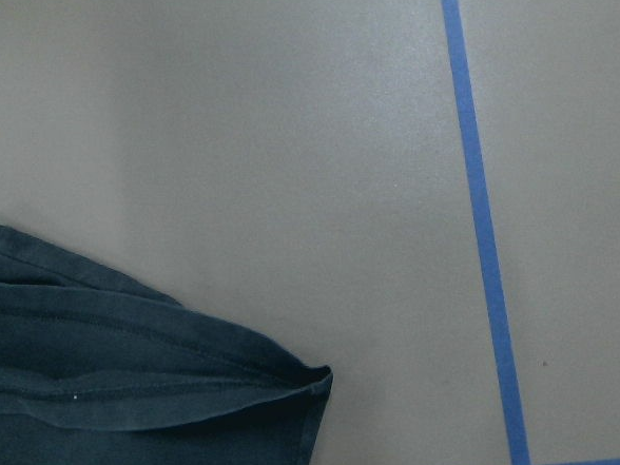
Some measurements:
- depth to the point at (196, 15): 12.8 inches
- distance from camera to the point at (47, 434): 11.2 inches
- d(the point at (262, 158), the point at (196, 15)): 4.3 inches
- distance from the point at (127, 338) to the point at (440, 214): 7.7 inches
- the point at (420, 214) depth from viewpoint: 11.3 inches
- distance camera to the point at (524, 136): 11.3 inches
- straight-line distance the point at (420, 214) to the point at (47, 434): 9.9 inches
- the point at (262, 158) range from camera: 12.0 inches
